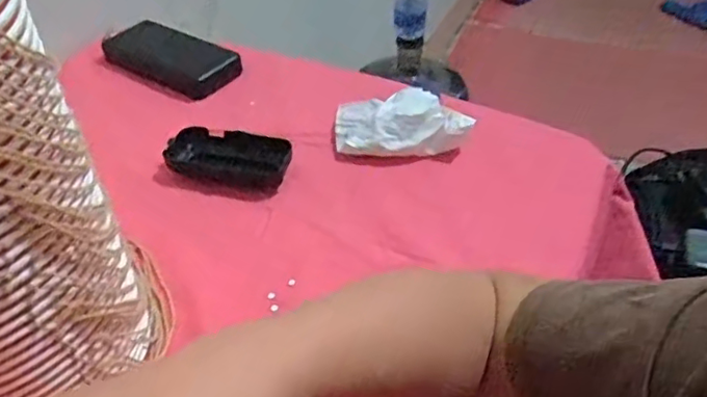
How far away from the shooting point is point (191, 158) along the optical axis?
1.873 feet

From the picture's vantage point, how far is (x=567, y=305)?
0.331 metres

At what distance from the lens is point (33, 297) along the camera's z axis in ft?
1.042

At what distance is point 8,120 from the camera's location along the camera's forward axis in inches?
10.65

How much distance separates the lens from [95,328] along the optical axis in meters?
0.361

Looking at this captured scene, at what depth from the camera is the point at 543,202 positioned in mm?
592

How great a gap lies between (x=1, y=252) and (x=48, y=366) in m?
0.088

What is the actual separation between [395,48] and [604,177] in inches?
34.68

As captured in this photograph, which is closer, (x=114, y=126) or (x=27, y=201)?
(x=27, y=201)

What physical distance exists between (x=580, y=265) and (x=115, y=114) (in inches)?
18.59

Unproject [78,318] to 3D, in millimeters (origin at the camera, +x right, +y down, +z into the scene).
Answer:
(-151, 66, 348)

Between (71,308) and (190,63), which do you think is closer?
(71,308)

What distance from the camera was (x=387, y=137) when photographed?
0.583 meters

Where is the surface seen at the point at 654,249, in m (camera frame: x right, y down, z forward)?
(0.296, 0.051, 0.624)

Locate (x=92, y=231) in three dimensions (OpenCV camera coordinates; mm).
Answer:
(-142, 18, 344)

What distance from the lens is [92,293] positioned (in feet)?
1.161

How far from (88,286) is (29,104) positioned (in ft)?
0.366

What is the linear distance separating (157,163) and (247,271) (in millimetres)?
158

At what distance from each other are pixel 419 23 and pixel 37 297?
1.087 m

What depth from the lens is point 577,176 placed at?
0.597 m

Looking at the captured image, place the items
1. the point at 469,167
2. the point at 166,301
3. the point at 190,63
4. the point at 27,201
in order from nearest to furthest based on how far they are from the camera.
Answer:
the point at 27,201 < the point at 166,301 < the point at 469,167 < the point at 190,63

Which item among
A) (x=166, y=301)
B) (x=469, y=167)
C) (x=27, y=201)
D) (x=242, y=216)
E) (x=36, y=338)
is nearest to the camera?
(x=27, y=201)

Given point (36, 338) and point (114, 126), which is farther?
point (114, 126)
